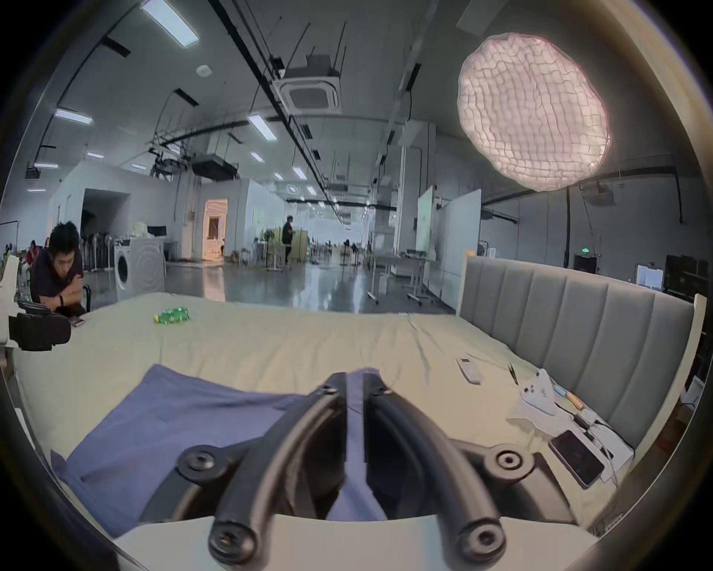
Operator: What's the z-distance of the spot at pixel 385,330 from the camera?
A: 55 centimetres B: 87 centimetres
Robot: B
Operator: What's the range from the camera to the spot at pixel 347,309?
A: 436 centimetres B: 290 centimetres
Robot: B
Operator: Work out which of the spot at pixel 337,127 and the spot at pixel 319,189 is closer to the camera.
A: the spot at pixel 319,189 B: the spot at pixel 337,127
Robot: B
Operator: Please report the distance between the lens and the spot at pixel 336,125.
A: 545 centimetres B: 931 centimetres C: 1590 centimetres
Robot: A
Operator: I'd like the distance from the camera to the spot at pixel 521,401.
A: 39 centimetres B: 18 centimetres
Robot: A
